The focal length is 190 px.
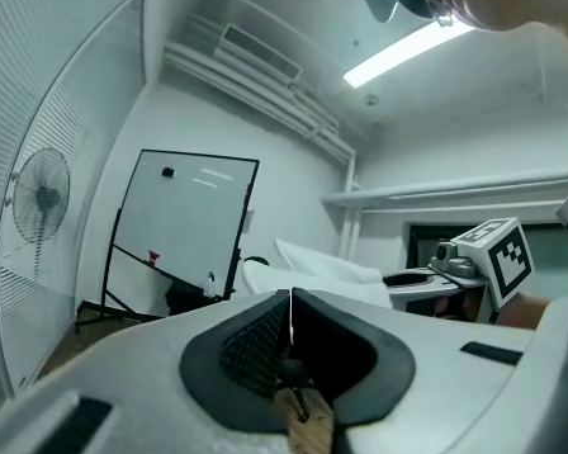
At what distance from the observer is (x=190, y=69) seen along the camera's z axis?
1.43 meters

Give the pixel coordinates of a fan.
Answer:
[42,195]

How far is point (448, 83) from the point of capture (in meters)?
1.43

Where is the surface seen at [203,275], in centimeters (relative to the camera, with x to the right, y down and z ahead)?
(-49.4, 31.2, 114.2)

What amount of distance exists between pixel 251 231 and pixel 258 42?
2.07m

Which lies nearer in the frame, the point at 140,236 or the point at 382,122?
the point at 140,236

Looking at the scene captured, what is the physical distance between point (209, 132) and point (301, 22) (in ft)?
5.22

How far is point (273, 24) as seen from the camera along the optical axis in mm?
1345

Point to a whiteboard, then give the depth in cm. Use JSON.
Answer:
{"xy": [181, 227], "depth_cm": 121.6}

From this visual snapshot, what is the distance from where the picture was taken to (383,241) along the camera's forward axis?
2526 millimetres

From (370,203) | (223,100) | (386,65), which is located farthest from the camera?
(370,203)

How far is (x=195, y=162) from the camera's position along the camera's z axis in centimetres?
125.5

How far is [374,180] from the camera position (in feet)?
8.65

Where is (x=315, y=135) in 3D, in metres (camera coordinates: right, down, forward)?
(0.422, -1.223, 2.347)

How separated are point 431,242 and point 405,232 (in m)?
0.39

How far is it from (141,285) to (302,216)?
7.149 ft

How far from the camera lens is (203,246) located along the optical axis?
1.17 meters

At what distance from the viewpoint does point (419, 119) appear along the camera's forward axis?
6.915ft

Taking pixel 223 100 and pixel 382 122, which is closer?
pixel 223 100
